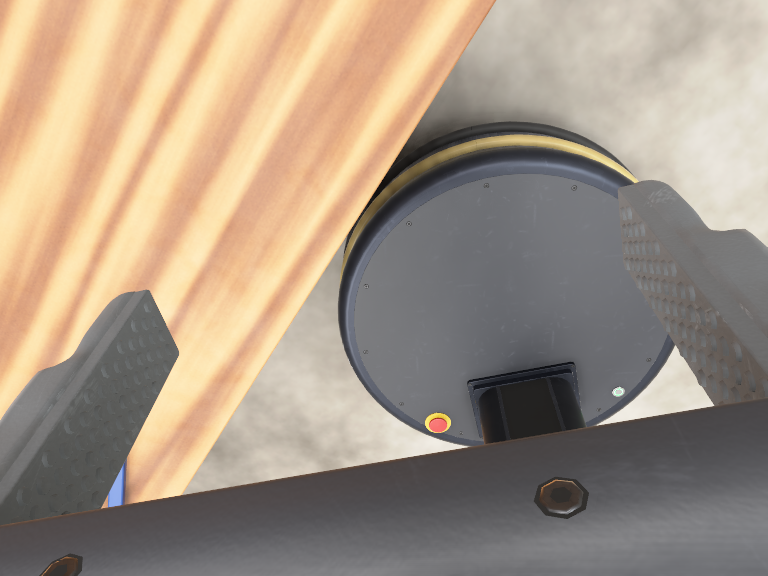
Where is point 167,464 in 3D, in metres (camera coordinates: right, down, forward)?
(-0.196, 0.160, 0.593)

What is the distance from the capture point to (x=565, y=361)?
1.131m

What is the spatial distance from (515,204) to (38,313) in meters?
0.684

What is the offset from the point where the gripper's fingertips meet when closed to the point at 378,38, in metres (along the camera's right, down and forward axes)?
(-0.003, -0.152, 0.251)

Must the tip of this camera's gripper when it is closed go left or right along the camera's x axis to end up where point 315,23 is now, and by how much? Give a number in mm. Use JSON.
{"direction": "left", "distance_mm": 42}

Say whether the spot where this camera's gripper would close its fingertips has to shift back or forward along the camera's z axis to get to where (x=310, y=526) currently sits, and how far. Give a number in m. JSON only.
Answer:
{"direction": "back", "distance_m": 0.092}

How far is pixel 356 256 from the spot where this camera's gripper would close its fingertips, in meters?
0.892

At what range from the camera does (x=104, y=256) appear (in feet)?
1.600

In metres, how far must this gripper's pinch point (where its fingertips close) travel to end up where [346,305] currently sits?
0.934

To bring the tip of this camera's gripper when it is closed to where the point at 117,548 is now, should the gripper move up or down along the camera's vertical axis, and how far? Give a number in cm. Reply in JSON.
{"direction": "down", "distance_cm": 3.0}

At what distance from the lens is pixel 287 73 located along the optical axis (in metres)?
0.419

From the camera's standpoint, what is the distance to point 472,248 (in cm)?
102.7

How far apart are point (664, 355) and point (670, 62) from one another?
504 millimetres

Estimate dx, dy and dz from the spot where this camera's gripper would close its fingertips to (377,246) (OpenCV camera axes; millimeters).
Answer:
(-10, -63, 874)

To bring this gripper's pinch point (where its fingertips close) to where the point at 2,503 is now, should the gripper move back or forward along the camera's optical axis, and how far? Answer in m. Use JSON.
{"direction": "back", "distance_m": 0.055}

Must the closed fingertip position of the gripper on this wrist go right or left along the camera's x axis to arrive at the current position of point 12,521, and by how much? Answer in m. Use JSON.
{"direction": "left", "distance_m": 0.057}

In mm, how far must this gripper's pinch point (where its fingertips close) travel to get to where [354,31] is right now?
295

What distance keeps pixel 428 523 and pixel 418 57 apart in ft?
1.279

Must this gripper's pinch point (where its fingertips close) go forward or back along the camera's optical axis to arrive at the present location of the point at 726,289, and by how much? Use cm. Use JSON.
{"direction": "back", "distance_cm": 5.4}

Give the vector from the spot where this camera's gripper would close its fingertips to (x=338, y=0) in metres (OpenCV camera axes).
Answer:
(-0.027, -0.171, 0.241)
